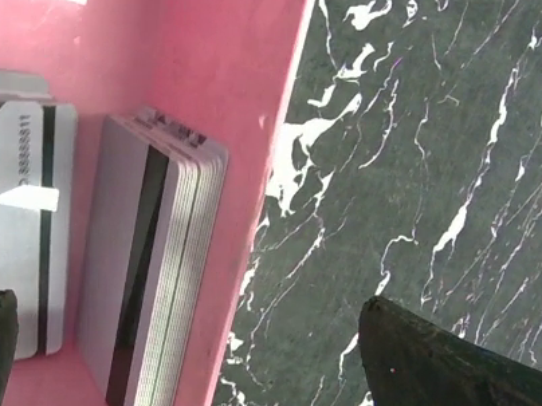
measured depth of point <51, 4> (inches):
6.3
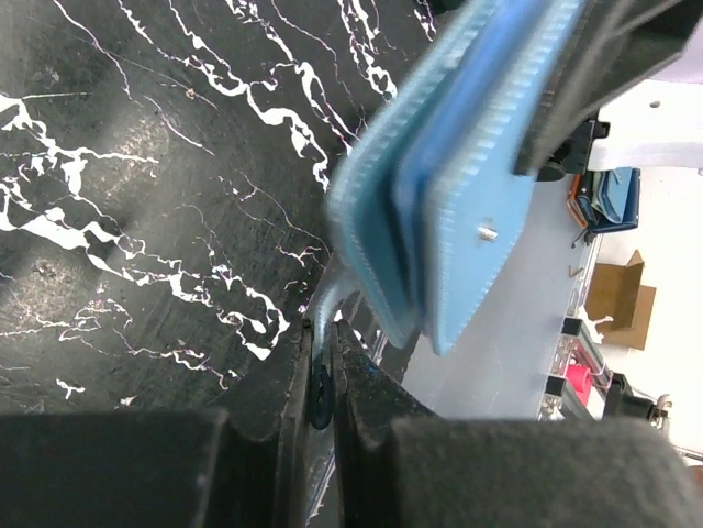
measured depth of point <75, 378> (inches):
9.7
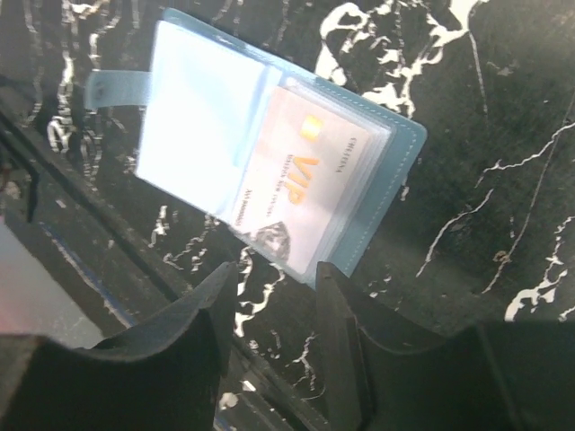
measured depth of point <533, 61> (inches):
5.6
